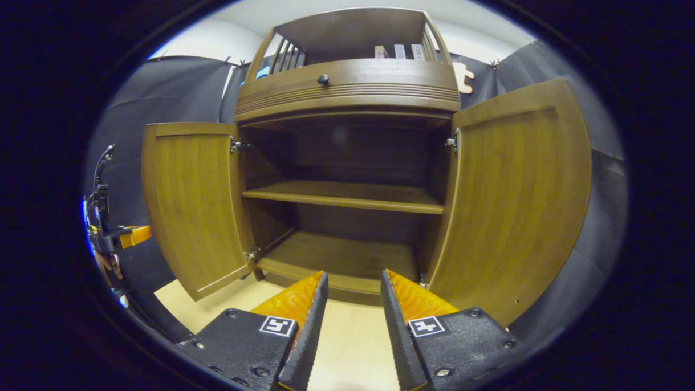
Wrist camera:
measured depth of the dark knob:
0.300m.
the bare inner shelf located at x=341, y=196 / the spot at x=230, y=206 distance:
0.302m.
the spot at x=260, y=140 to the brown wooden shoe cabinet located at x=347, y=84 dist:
0.318m.
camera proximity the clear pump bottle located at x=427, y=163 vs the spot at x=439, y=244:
Not in view.
